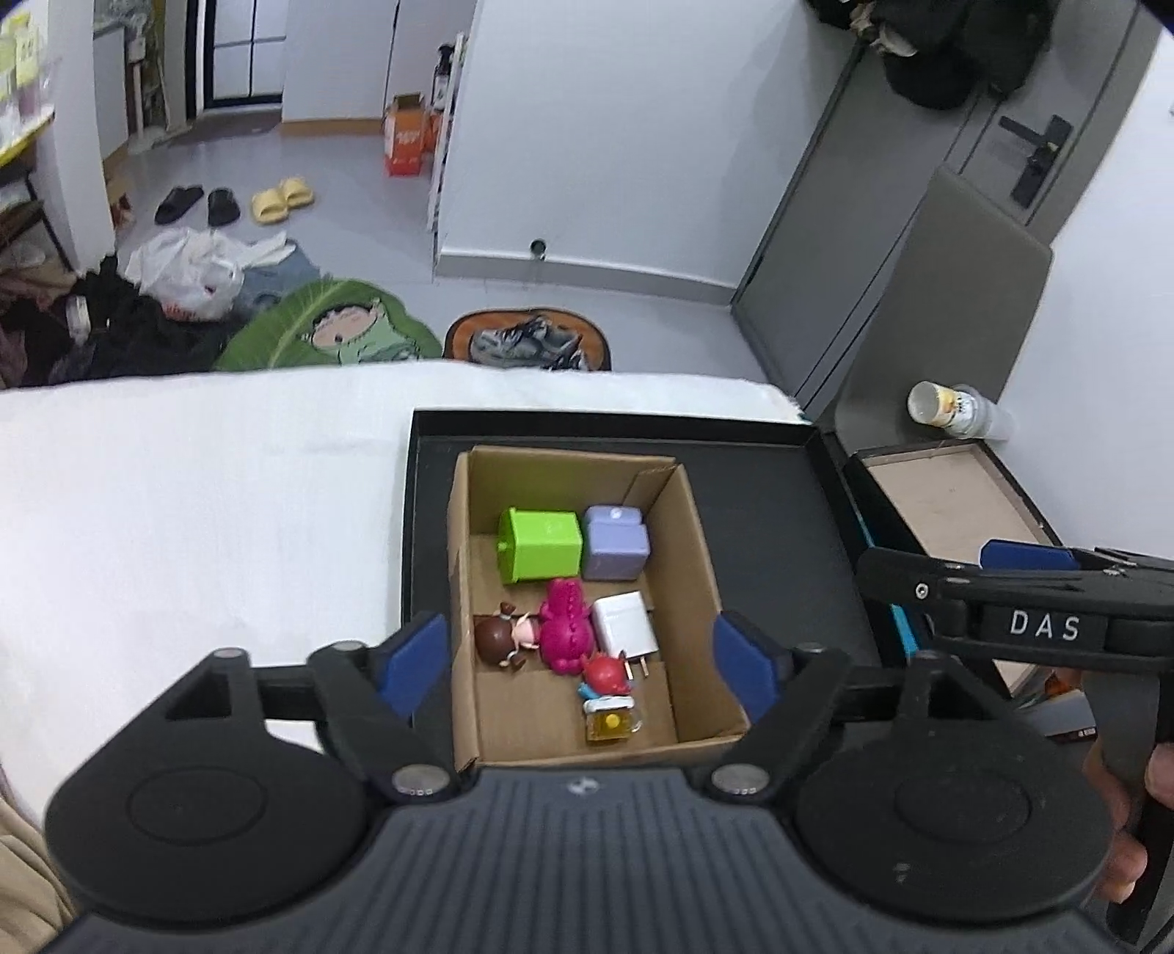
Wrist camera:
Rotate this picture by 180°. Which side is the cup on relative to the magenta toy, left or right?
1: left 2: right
1: left
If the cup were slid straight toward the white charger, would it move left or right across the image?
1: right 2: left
2: left
